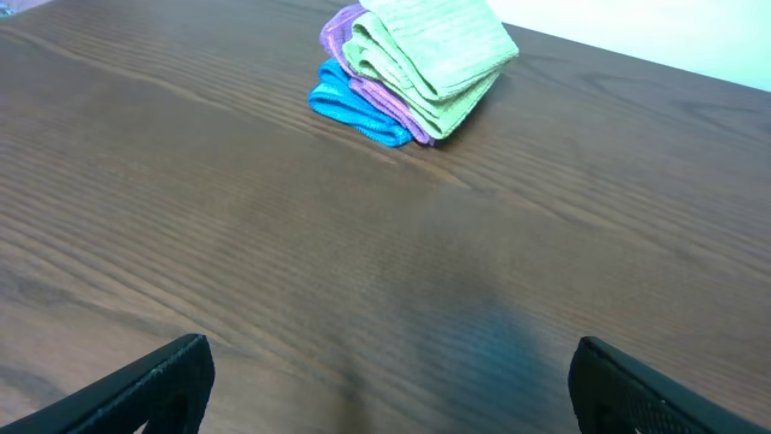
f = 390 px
Laterally, the purple cloth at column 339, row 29 lies away from the gripper tips by 3.9cm to the left.
Along where the gripper points, the separation between its tips and the purple cloth is 27.7cm.
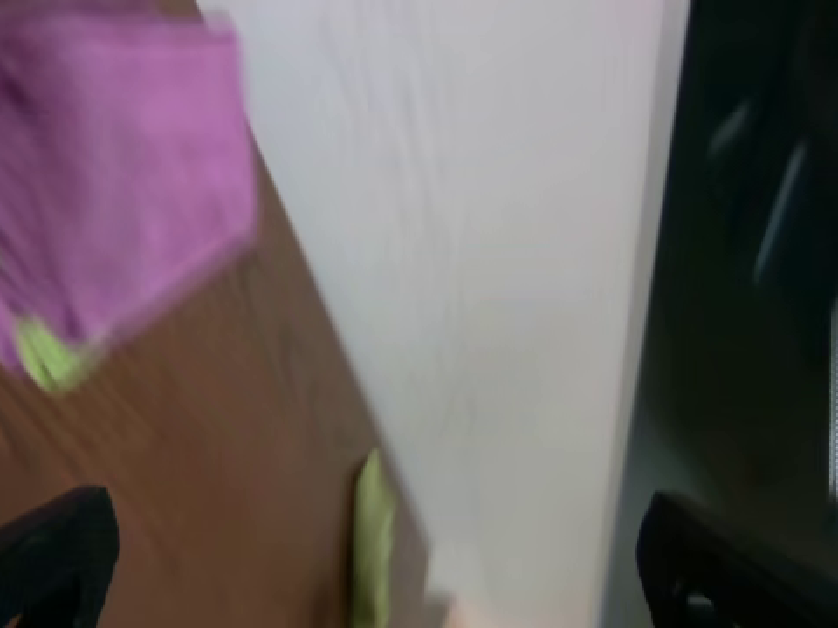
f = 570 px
Laterally, the purple cloth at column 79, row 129 lies away from the gripper tips by 10.8cm to the left.
Along where the gripper points, the separation between its tips and the purple cloth is 14.7cm.
